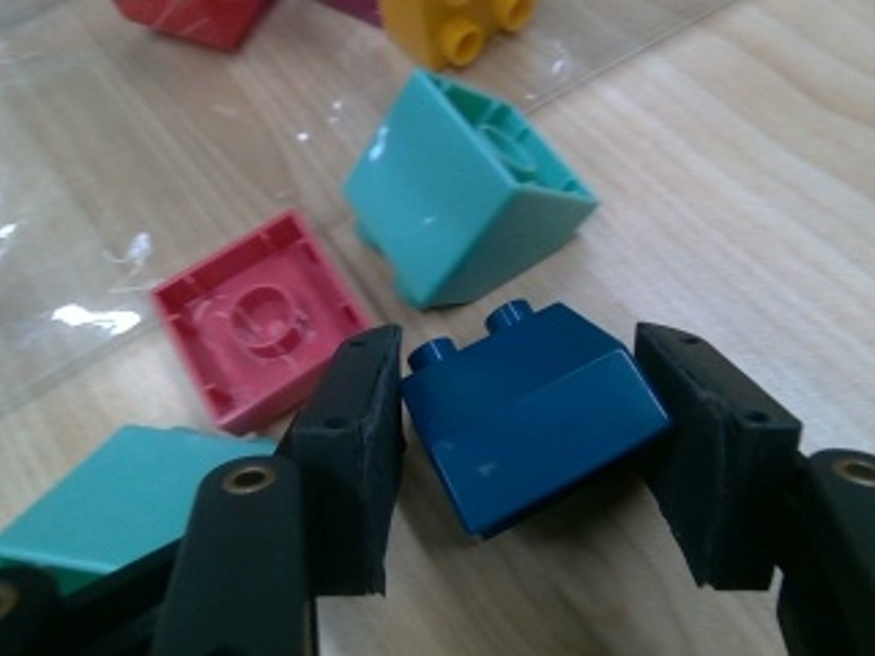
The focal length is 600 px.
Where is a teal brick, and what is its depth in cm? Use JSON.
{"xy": [468, 192], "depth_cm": 9.9}
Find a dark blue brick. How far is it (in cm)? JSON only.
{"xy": [531, 425], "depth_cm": 7.7}
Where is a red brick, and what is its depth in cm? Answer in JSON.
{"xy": [258, 321], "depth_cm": 11.3}
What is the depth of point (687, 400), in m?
0.076
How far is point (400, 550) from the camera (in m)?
0.104
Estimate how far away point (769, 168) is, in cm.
12.9
